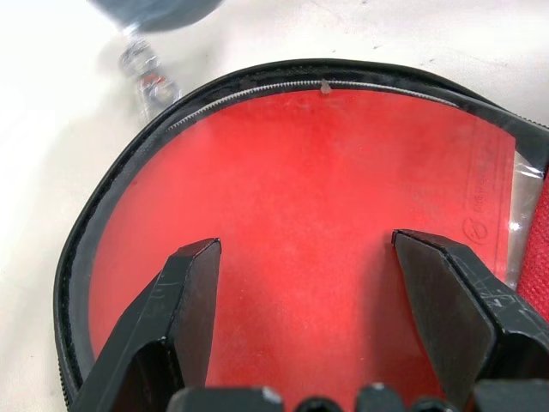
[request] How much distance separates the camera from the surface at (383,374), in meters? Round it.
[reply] 0.09 m
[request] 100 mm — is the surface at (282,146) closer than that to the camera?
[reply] Nope
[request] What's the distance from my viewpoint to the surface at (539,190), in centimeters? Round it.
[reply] 11 cm
